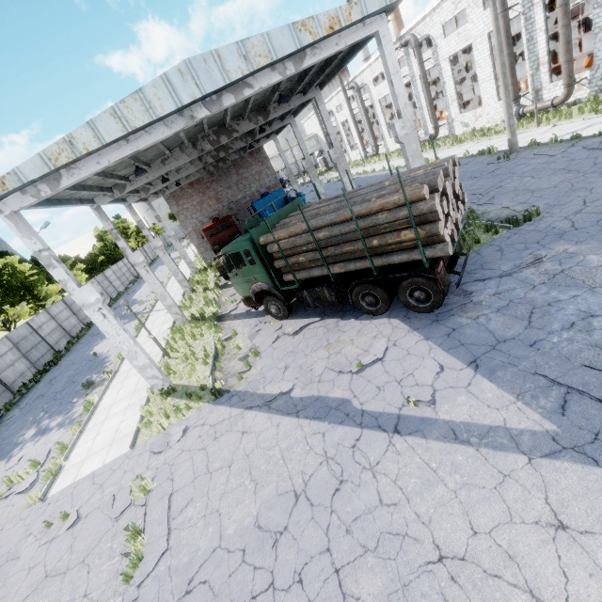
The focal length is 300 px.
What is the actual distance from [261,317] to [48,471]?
911 cm

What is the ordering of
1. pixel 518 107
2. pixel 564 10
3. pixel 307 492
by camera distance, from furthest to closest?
pixel 518 107, pixel 564 10, pixel 307 492

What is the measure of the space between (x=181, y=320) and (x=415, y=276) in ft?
47.4

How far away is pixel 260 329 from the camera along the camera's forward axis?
12.9 m

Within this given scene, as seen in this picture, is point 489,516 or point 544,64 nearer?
point 489,516

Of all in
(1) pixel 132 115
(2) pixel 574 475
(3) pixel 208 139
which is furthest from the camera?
(3) pixel 208 139

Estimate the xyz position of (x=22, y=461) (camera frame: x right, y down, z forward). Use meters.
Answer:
(-11.41, 6.56, 12.31)

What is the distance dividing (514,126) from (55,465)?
27.0 meters

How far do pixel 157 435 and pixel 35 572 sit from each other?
371 centimetres

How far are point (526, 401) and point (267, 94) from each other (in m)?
15.2

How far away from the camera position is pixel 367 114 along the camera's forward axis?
43125 mm

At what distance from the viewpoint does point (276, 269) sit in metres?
10.9

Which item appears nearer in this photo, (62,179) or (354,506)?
(354,506)

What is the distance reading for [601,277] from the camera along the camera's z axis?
23.2ft

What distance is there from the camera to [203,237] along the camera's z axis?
27781 mm

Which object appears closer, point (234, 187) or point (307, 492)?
point (307, 492)

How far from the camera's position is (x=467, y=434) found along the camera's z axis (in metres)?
5.43

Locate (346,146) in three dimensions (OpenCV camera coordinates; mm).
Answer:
(8440, -28627, 55688)

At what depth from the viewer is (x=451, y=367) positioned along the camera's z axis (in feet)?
22.4

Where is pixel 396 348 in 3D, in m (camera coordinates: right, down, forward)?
(2.58, 1.29, 8.15)

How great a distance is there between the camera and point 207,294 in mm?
20766

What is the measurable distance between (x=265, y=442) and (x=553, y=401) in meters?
5.93

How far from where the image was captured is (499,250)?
32.6ft
